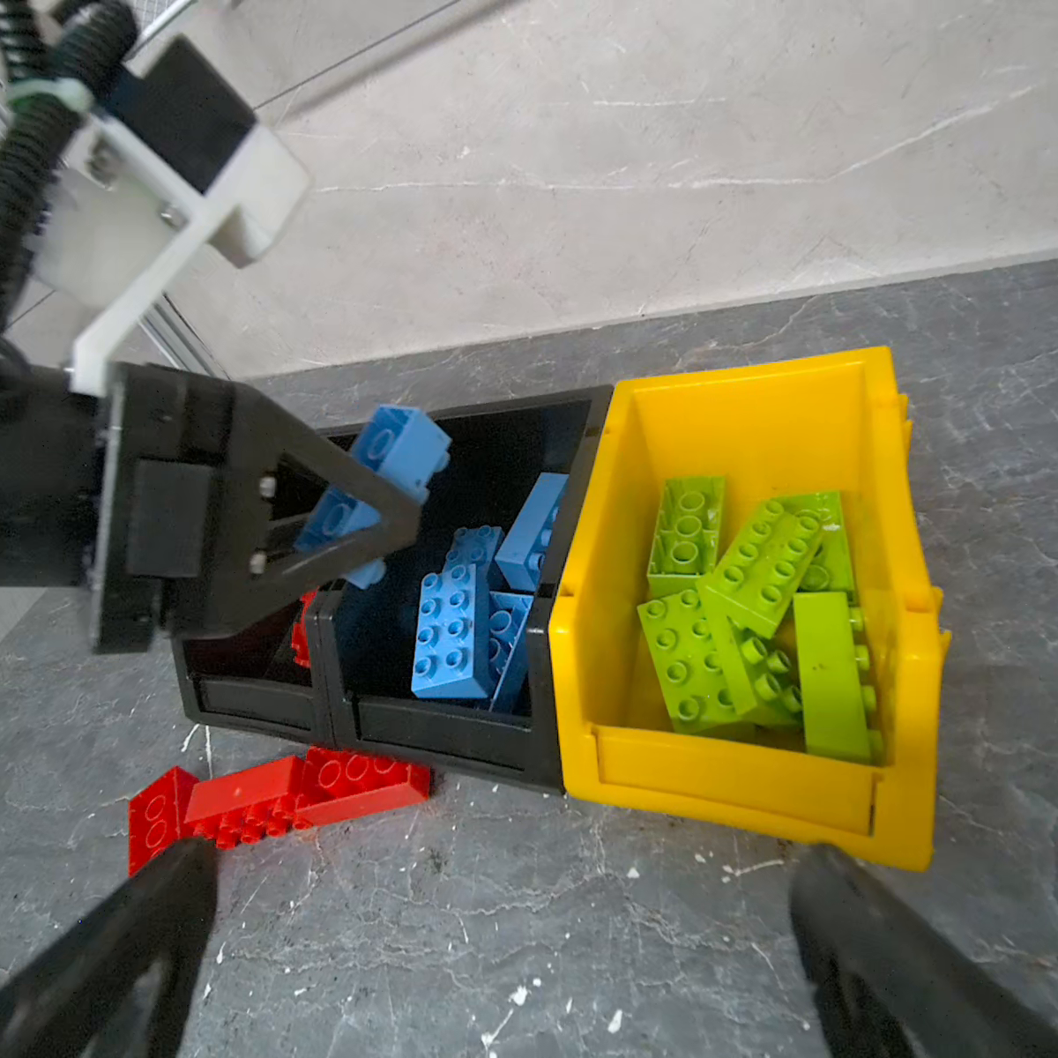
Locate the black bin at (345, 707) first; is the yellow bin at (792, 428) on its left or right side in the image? Right.
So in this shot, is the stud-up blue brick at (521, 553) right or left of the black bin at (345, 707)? Right.
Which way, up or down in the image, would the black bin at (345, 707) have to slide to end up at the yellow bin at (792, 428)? Up.
